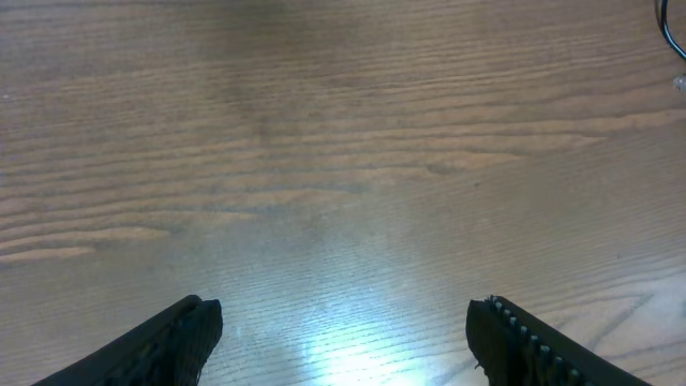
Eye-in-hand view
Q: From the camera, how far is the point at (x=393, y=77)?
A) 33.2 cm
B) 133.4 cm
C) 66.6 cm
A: A
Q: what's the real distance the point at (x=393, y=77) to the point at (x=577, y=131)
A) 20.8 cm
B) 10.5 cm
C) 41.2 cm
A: A
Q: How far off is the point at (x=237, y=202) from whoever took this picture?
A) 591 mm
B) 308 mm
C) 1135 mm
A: B
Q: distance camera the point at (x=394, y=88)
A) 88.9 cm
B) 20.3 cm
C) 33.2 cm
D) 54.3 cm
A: C
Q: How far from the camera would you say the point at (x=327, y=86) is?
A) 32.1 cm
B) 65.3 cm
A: A
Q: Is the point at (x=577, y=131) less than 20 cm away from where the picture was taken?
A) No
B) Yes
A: A
